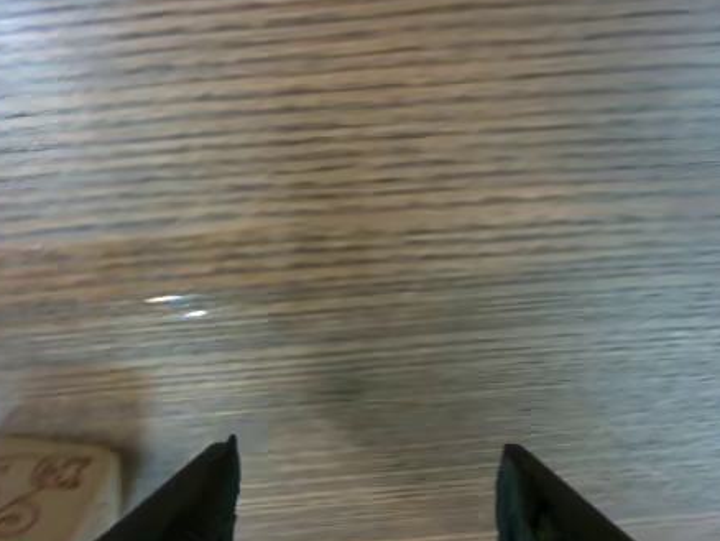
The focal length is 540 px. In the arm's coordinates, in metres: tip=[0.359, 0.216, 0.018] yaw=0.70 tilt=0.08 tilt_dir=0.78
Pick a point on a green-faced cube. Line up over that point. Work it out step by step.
Green-faced cube: at (12, 489)
Where the gripper would land: (357, 376)
Gap right in the image ~ -0.075 m
Gap up in the image ~ -0.018 m
Image right, in the arm's axes = (cos(yaw), sin(yaw)) = (cos(0.70), sin(0.70)) = (0.765, 0.644)
Image up, in the arm's axes = (-sin(yaw), cos(yaw)) = (-0.644, 0.765)
Move = gap right * image right + gap up * image up = -0.075 * (0.765, 0.644) + (-0.018) * (-0.644, 0.765) = (-0.046, -0.062) m
Goal = tip + move = (0.359, 0.216) + (-0.046, -0.062) = (0.313, 0.154) m
Length of the move = sqrt((-0.046)**2 + (-0.062)**2) = 0.077 m
Lined up before moving (within 0.02 m)? 0.077 >= 0.02, so no
